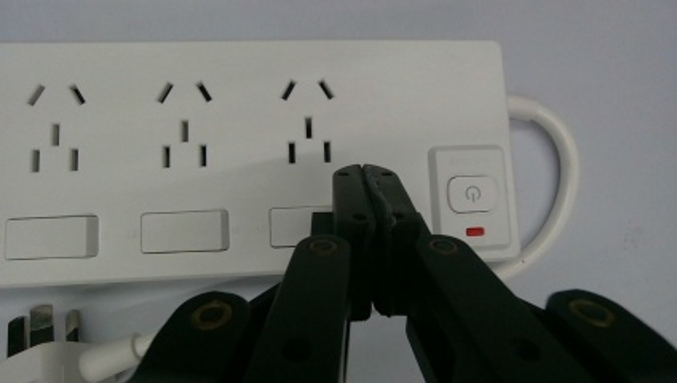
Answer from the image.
Prompt: Suppose the red light and the power strip swapped spots. In the image, which side of the power strip would the red light then be on: left or right?
Response: left

Prompt: If you numbered the red light and the power strip from right to left, which would get number 1: the power strip or the red light?
Response: the red light

Prompt: Which side of centre, left or right, is the only one the power button at (471, 190) is present in?
Response: right

Prompt: If the power button at (471, 190) were pushed a little toward the right edge of the frame, would it get farther from the centre?
Response: yes

Prompt: Plotting raw top-origin pixel (x, y) centers on a standard y-up chart, which point sits nearer the chart's bottom, the red light or the power strip?
Response: the power strip

